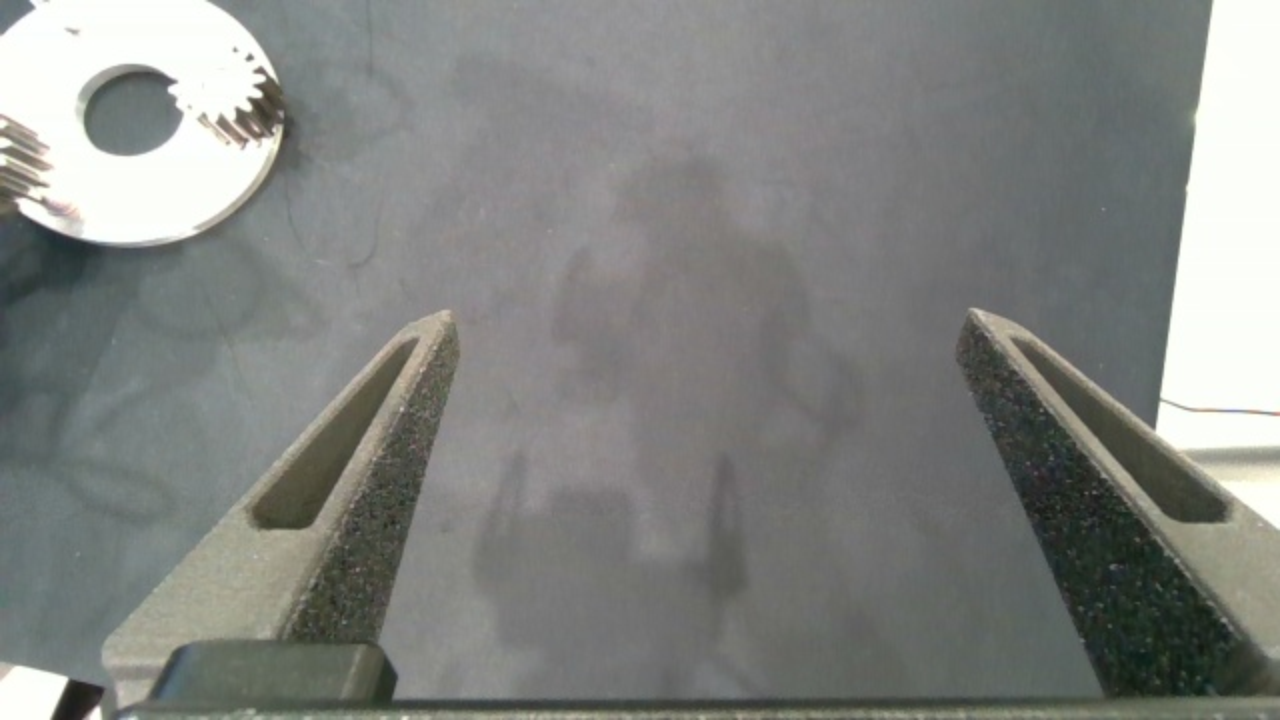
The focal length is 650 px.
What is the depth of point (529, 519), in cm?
32.0
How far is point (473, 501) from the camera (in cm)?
31.9
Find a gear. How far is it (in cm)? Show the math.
Position in the image: (233, 97)
Opposite edges: (201, 122), (274, 82)
Apparent span = √((274 - 201)² + (122 - 82)²) = 83 px
Real span ≈ 3.8 cm
Depth = focal length × real span / apparent span = 650 × 3.8 / 83 = 29.8 cm
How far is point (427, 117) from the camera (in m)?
0.347
